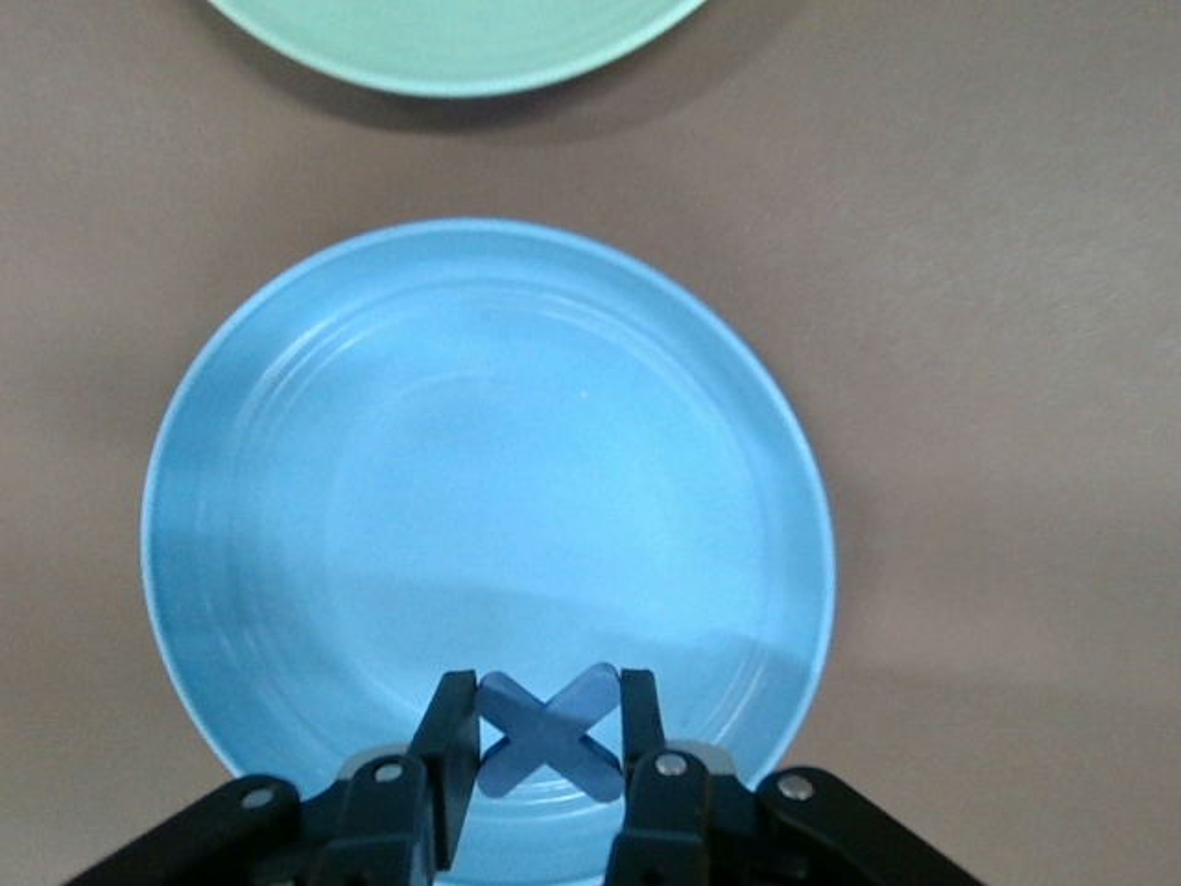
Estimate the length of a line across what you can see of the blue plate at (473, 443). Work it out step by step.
True span: about 21.0 cm
Opposite edges: (145, 515), (822, 492)
Span in pixels = sqrt((822 - 145)^2 + (515 - 492)^2) = 677 px
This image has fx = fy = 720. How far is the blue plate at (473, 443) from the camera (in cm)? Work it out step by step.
Depth = focal length * true span / span in pixels = 720 * 21.0 / 677 = 22.3 cm
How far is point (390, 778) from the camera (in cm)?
11.4
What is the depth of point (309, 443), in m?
0.238
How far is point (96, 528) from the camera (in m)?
0.251
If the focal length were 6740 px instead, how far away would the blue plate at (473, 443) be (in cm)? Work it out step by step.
Depth = focal length * true span / span in pixels = 6740 * 21.0 / 677 = 209.1 cm
